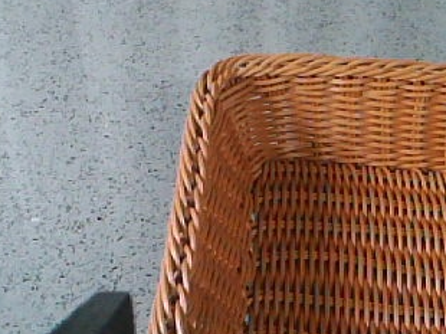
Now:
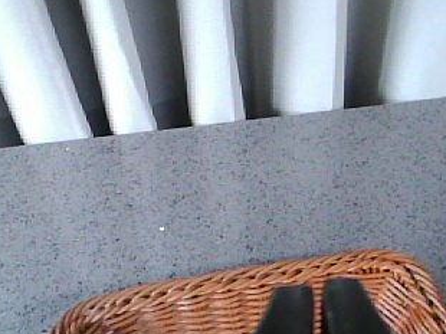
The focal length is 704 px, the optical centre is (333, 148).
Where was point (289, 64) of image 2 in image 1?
out of view
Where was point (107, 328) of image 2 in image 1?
[255, 90]
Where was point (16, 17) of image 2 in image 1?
out of view
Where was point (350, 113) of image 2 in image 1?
out of view
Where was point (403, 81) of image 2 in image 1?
out of view
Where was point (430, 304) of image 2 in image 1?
out of view
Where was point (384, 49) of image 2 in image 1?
out of view
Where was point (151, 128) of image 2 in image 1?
out of view
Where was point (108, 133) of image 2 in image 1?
out of view
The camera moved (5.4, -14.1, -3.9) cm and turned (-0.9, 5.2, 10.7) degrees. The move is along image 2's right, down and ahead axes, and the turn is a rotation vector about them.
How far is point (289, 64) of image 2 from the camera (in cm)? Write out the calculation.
Same point in image 1: out of view, so can't triangulate
Depth by eye ≈ 63.0 cm
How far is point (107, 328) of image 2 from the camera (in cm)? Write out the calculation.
Same point in image 1: (255, 90)
Lens distortion: small
Without the rotation = (255, 90) rotated by (0.9, -5.2, -10.7) degrees = (179, 100)
Parallax in y = 100 − 328 = -228 px
Pixels from centre = 100 − 148 = -48 px
Depth = (focal length × move down − pixels from centre × move ahead) ÷ parallax = (704 × (-14.1) − (-48) × (-3.9)) ÷ (-228) = (-9926.4 − 187.2) ÷ (-228) = -10113.6 ÷ (-228) = 44.4 cm
